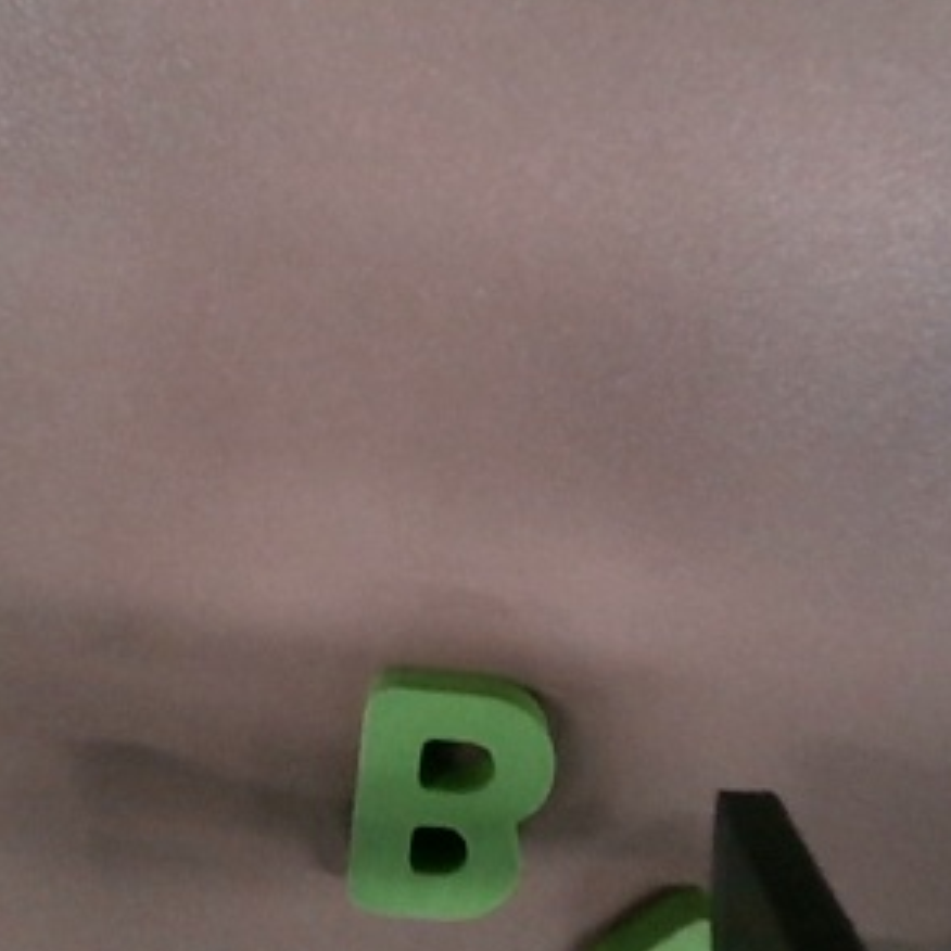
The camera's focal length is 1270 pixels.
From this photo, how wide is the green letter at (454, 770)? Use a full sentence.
For the green letter at (454, 770), the width is 23 mm.
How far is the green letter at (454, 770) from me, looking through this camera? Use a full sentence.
The camera is separated from the green letter at (454, 770) by 165 mm.
